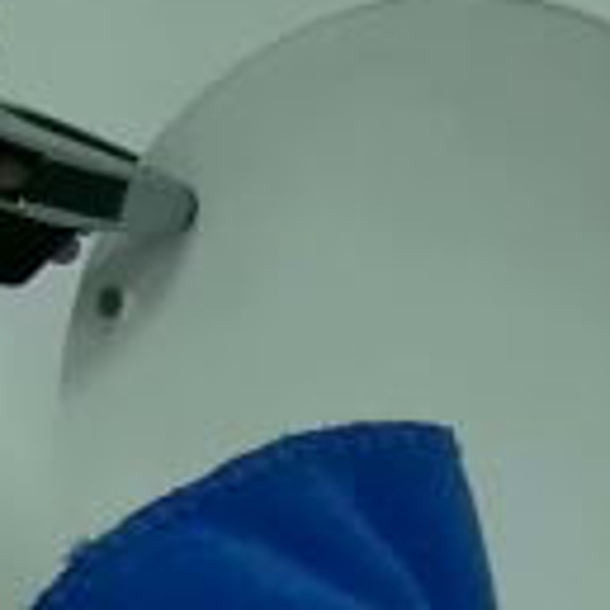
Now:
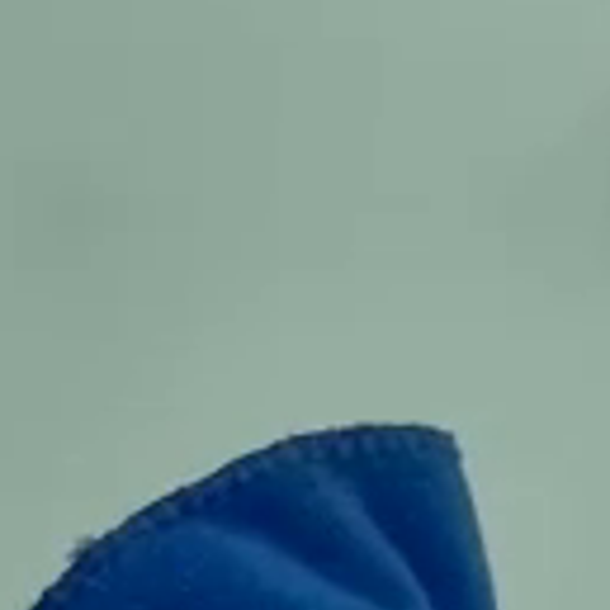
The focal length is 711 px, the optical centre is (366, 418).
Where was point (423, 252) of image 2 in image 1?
out of view
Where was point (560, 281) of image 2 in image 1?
out of view
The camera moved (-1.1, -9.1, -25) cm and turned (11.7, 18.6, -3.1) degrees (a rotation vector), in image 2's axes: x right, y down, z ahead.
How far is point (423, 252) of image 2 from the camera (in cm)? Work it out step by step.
Same point in image 1: out of view, so can't triangulate
Depth ≈ 77.8 cm
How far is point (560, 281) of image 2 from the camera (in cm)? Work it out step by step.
Same point in image 1: out of view, so can't triangulate
Depth ≈ 77.1 cm
